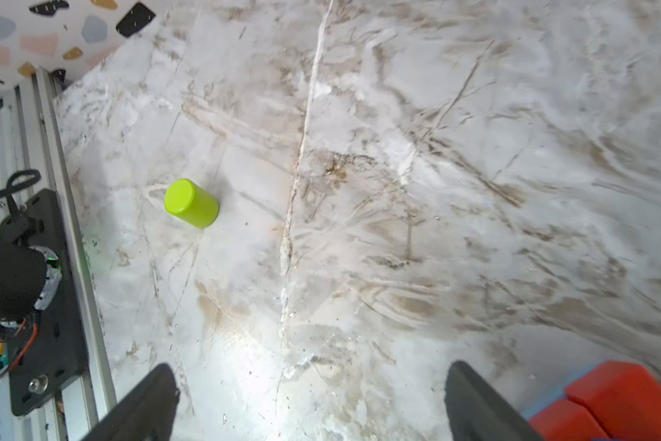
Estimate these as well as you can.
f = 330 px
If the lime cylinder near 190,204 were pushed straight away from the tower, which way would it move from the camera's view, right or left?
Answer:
left
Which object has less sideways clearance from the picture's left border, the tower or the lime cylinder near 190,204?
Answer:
the lime cylinder
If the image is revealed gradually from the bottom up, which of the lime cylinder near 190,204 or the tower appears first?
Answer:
the tower
